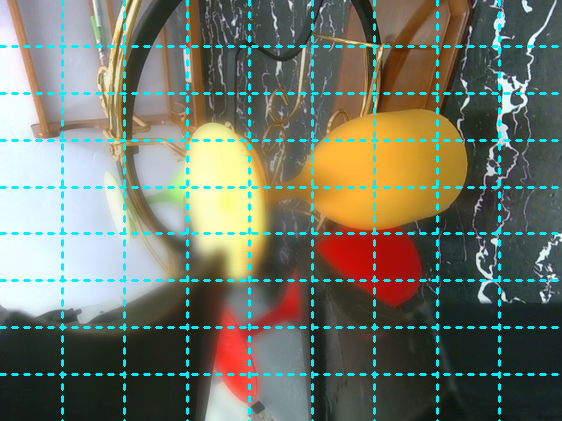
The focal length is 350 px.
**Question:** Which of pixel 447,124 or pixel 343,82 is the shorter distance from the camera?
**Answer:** Pixel 447,124.

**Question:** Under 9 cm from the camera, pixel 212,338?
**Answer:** Nope.

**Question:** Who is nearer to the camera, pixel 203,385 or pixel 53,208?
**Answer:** Pixel 203,385.

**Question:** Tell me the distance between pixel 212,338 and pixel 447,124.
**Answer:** Roughly 21.1 cm.

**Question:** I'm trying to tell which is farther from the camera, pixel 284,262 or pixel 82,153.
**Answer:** Pixel 82,153.

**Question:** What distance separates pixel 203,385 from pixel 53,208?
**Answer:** Roughly 82.1 cm.

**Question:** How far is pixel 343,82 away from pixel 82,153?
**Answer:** Roughly 63.0 cm.

